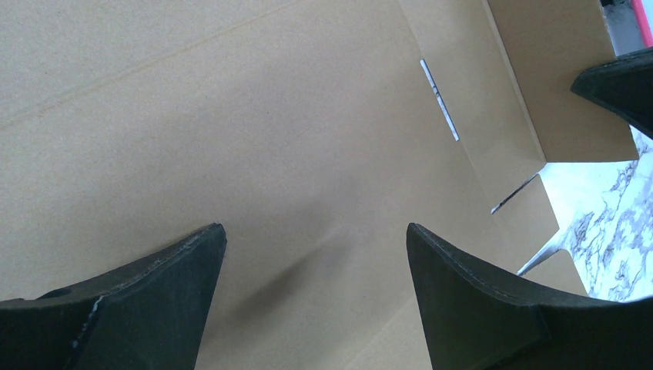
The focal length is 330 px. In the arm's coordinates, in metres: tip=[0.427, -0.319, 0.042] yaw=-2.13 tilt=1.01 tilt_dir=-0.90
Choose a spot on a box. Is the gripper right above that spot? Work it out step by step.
Box: at (239, 113)
Spot straight below the gripper: (292, 228)
Error right in the picture ≈ -0.029 m
Error up in the picture ≈ 0.055 m
Picture right, in the arm's axes = (cos(yaw), sin(yaw)) = (cos(-2.13), sin(-2.13)) = (-0.531, -0.848)
Picture up, in the arm's axes = (-sin(yaw), cos(yaw)) = (0.848, -0.531)
Move = error right × picture right + error up × picture up = -0.029 × (-0.531, -0.848) + 0.055 × (0.848, -0.531) = (0.062, -0.005) m
New position = tip + move = (0.427, -0.319) + (0.062, -0.005) = (0.489, -0.324) m
Distance to move = √(0.062² + (-0.005)²) = 0.062 m
Lined up (within 0.02 m)? 0.062 ≥ 0.02, so no
